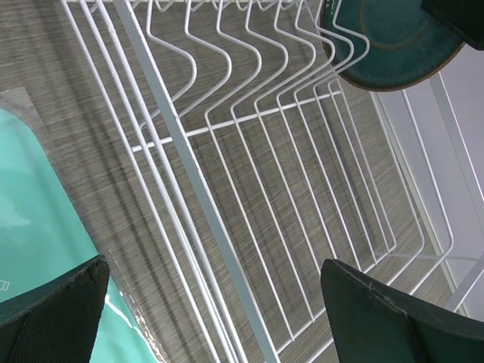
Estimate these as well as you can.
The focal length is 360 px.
Input: Moving the teal plate @ x=412, y=45 away from the photo's centre by pushing: which side is the pusher on, right or left?
Output: left
Input: In a selfie-style mirrored version of this photo, is the teal plate @ x=412, y=45 on the right side?
Output: no
